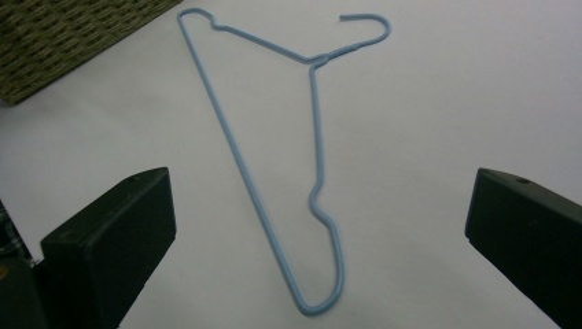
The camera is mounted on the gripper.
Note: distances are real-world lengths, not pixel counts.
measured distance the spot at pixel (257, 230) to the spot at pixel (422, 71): 20.1 centimeters
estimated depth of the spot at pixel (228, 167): 24.3 centimeters
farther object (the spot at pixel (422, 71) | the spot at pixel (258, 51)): The spot at pixel (258, 51)
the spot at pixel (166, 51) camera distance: 35.0 centimeters
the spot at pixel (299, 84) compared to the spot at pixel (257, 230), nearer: The spot at pixel (257, 230)
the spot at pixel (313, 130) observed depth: 25.0 centimeters
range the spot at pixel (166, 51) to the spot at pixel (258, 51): 11.5 centimeters
